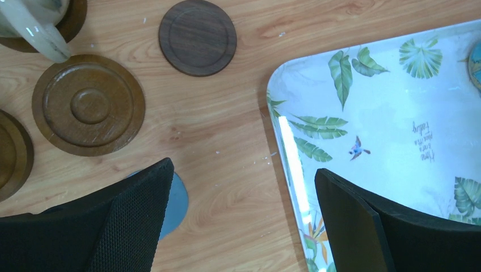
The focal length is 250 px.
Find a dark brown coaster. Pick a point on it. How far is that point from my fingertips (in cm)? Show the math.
Where the fingertips would meet: at (243, 169), depth: about 14.9 cm
Dark brown coaster: at (197, 37), depth: about 28.4 cm
Forward = object depth - fingertip depth = 28.4 - 14.9 = 13.5 cm
Right of the fingertips: about -5.4 cm
Down from the fingertips: about -13.7 cm
Straight-line distance = sqrt(forward^2 + right^2 + down^2) = sqrt(13.5^2 + (-5.4)^2 + (-13.7)^2) = 20.0 cm
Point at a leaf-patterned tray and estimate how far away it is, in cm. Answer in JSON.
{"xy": [375, 102], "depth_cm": 32.7}
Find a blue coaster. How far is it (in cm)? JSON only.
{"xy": [177, 204], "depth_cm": 28.6}
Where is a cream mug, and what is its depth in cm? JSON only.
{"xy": [30, 17], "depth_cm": 18.4}
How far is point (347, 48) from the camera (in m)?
0.305
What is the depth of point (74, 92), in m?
0.260
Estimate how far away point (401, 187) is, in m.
0.336
